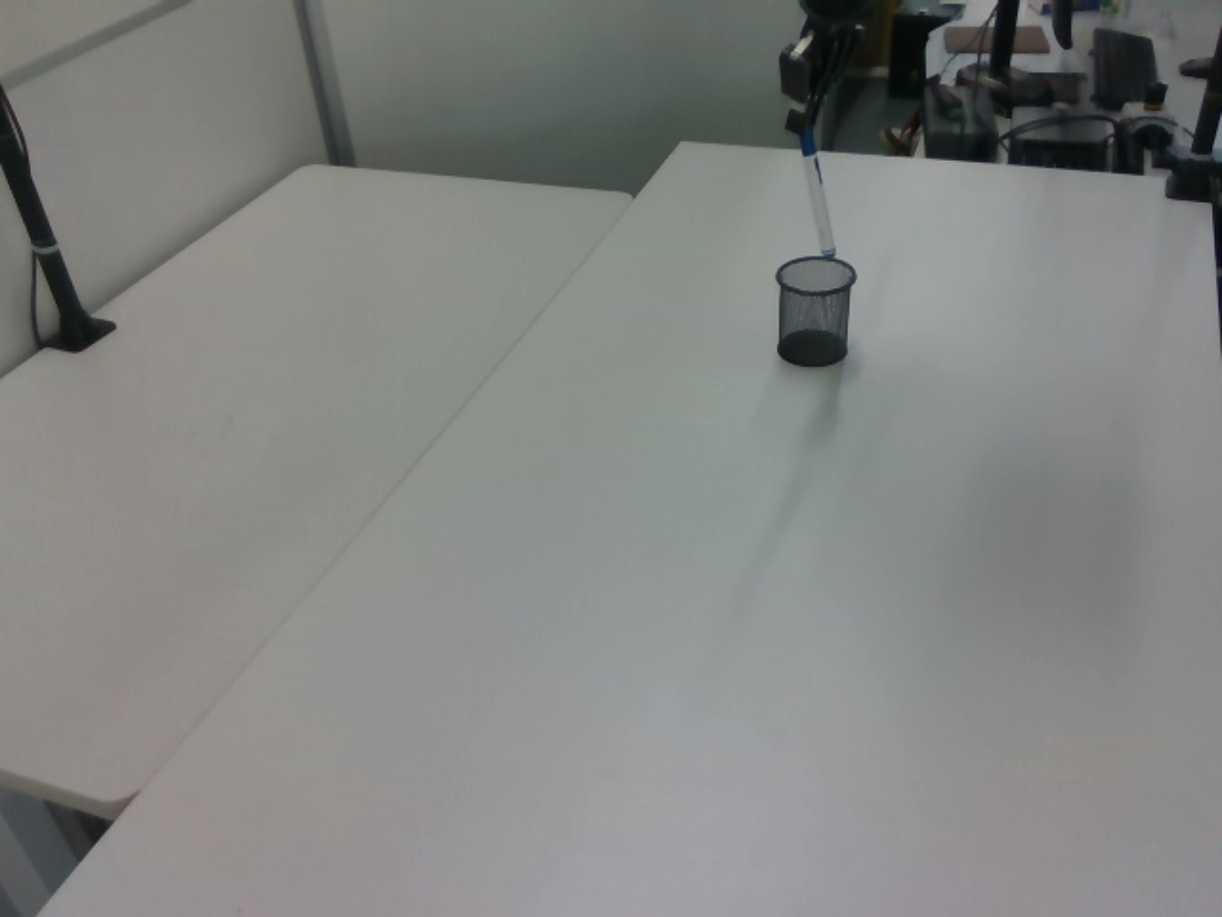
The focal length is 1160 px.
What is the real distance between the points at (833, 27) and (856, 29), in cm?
7.0
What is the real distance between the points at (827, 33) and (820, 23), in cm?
1.8
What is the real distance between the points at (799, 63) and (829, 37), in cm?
4.8
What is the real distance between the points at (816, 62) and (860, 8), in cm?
6.6
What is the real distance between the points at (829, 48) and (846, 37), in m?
0.028
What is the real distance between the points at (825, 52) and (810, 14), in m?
0.043
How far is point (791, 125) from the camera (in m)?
1.186
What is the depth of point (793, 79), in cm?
112.3
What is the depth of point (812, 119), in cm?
120.0
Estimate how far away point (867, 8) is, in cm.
108.9
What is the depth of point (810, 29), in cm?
110.4
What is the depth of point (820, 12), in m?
1.089
